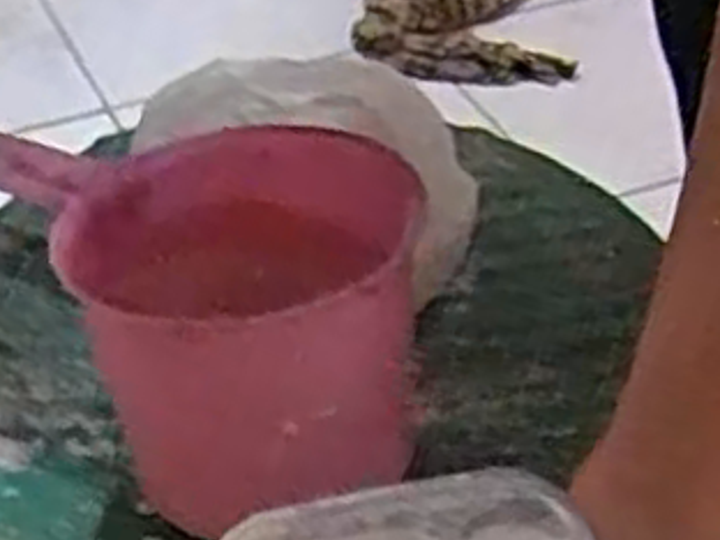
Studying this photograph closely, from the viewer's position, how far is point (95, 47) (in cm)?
155.6

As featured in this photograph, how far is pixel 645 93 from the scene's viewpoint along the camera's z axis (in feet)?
4.320

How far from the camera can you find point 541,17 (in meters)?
1.383

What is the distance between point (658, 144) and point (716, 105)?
83.7 centimetres

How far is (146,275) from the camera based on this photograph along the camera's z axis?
1.784ft

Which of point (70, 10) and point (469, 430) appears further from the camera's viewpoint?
point (70, 10)

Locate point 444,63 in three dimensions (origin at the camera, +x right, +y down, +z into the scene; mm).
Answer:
(76, -189, 1345)

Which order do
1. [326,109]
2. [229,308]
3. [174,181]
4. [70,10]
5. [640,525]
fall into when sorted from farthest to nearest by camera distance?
[70,10] → [326,109] → [174,181] → [229,308] → [640,525]

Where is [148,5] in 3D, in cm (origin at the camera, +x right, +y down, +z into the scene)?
(-22.9, -28.6, 158.0)

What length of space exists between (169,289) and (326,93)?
237mm

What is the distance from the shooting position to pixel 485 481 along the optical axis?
46.2cm

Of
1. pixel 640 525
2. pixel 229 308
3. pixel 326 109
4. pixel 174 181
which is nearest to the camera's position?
pixel 640 525

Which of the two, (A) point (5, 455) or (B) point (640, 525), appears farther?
(A) point (5, 455)

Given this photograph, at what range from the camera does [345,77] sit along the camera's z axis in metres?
0.753

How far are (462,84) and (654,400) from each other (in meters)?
0.909

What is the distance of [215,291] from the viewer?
0.533 metres

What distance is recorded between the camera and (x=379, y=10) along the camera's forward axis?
4.484 ft

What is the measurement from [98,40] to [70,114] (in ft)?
0.650

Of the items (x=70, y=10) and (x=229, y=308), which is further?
(x=70, y=10)

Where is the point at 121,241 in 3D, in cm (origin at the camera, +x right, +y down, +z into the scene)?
(-9.2, -1.1, 55.9)

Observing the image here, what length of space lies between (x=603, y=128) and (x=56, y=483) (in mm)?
812

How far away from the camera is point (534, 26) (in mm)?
1378

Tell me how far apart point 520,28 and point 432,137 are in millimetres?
684
